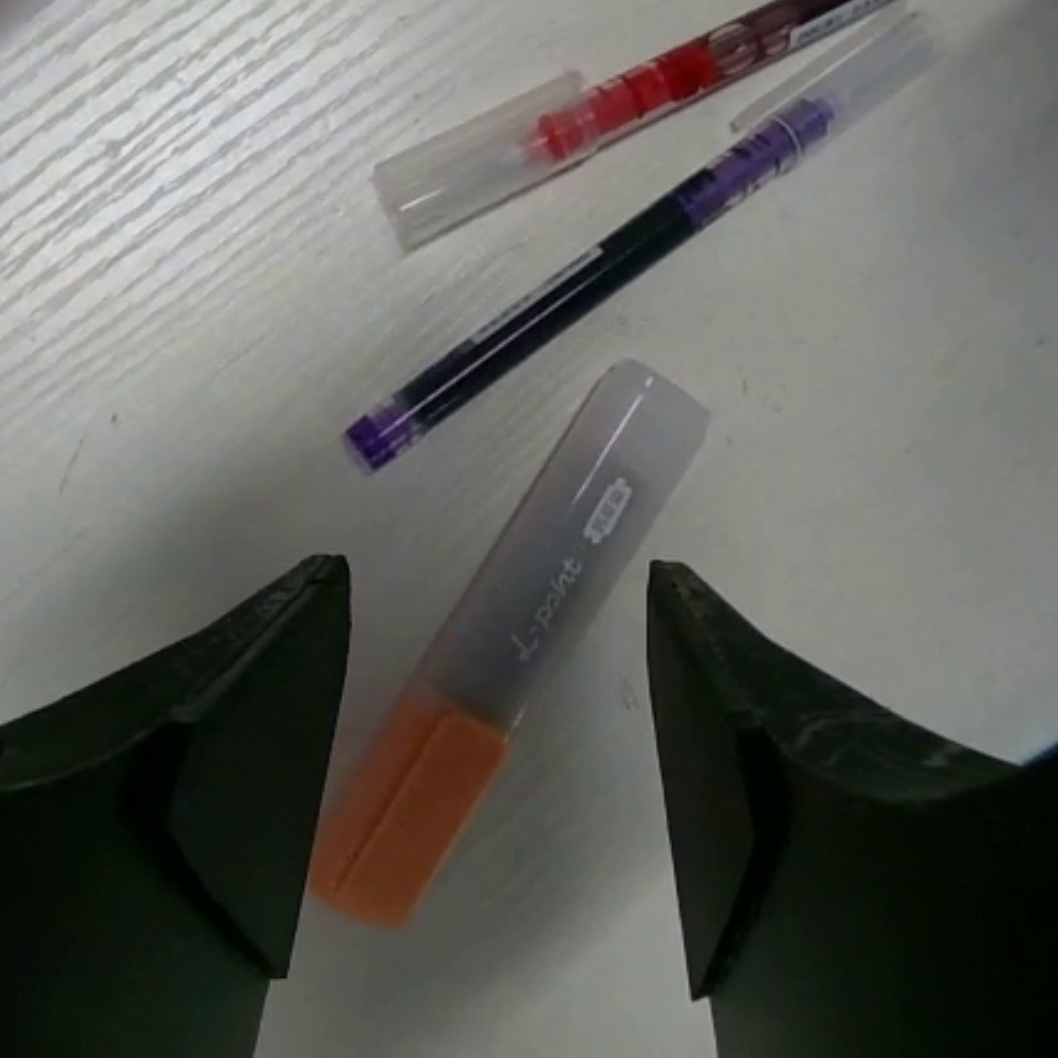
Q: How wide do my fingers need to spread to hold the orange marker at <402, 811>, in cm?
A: Around 2.0 centimeters
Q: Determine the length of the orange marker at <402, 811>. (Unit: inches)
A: Around 4.6 inches
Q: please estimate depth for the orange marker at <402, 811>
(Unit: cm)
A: Around 17.9 centimeters
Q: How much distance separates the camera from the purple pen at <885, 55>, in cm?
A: Around 19.9 centimeters
